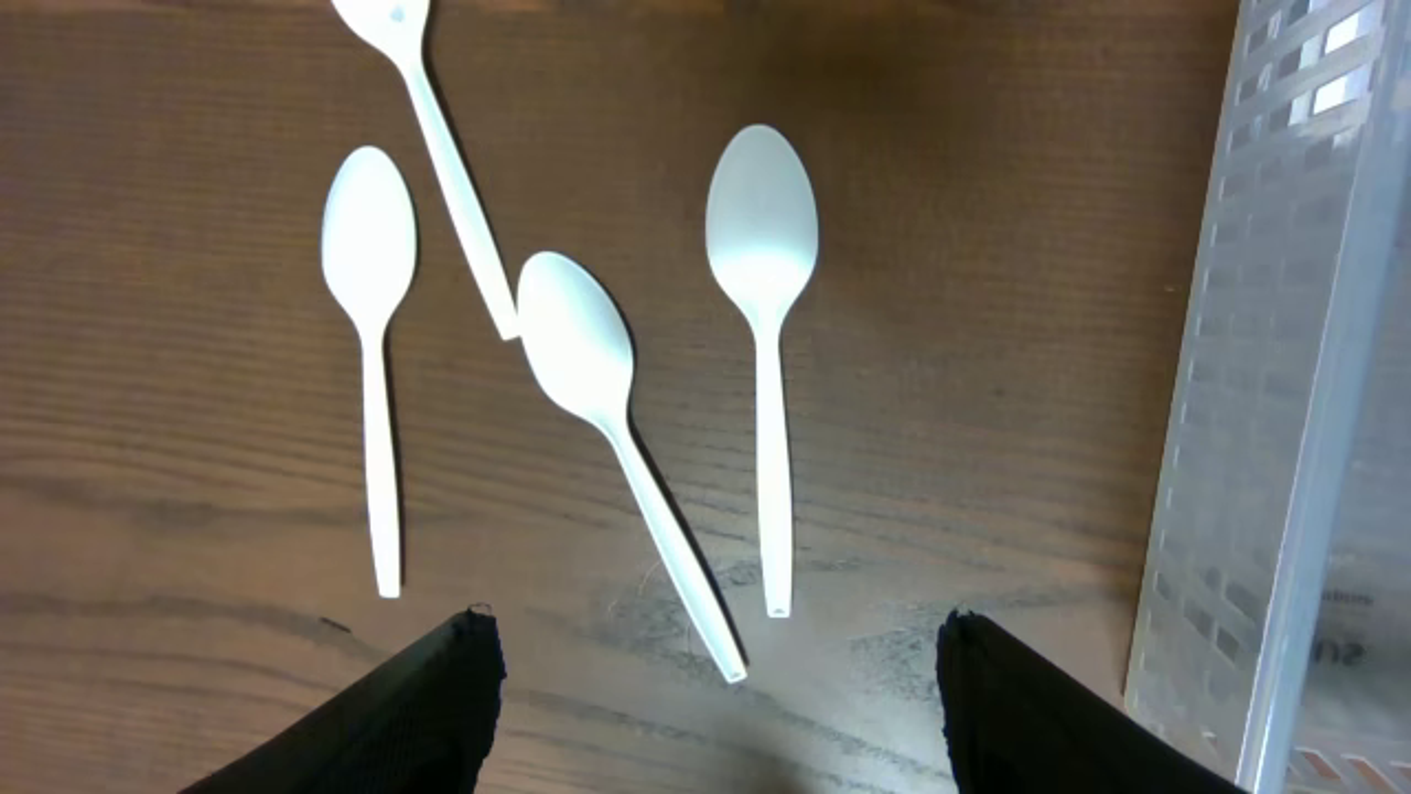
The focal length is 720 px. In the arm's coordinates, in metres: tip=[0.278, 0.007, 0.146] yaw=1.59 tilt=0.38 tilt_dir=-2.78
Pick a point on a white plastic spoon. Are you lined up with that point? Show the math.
White plastic spoon: at (369, 221)
Where the gripper would land: (768, 452)
Error right in the image: about -0.146 m
Error up in the image: about 0.080 m
Image right, in the arm's axes = (cos(yaw), sin(yaw)) = (cos(1.59), sin(1.59)) = (-0.019, 1.000)
Image up, in the arm's axes = (-sin(yaw), cos(yaw)) = (-1.000, -0.019)
Move = error right * image right + error up * image up = -0.146 * (-0.019, 1.000) + 0.080 * (-1.000, -0.019) = (-0.077, -0.148) m
New position = tip + move = (0.278, 0.007) + (-0.077, -0.148) = (0.201, -0.141) m
Length of the move = sqrt((-0.077)^2 + (-0.148)^2) = 0.167 m
Lined up (within 0.02 m)? 0.167 >= 0.02, so no
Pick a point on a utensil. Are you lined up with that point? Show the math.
Utensil: at (761, 212)
Where the gripper would land: (768, 452)
Error right in the image: about -0.003 m
Error up in the image: about 0.081 m
Image right, in the arm's axes = (cos(yaw), sin(yaw)) = (cos(1.59), sin(1.59)) = (-0.019, 1.000)
Image up, in the arm's axes = (-sin(yaw), cos(yaw)) = (-1.000, -0.019)
Move = error right * image right + error up * image up = -0.003 * (-0.019, 1.000) + 0.081 * (-1.000, -0.019) = (-0.081, -0.005) m
New position = tip + move = (0.278, 0.007) + (-0.081, -0.005) = (0.197, 0.002) m
Length of the move = sqrt((-0.081)^2 + (-0.005)^2) = 0.081 m
Lined up (within 0.02 m)? 0.081 >= 0.02, so no
